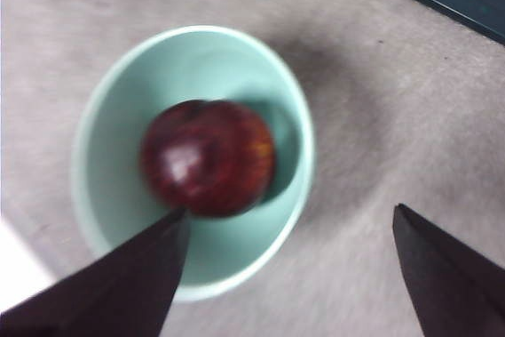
horizontal and vertical gripper correction for the bowl at pixel (116,97): left 3.3 inches, then up 0.5 inches
left or right from the gripper to the plum at pixel (209,156): left
the bowl at pixel (116,97) z-depth: 7.6 inches
depth to the plum at pixel (209,156): 6.9 inches
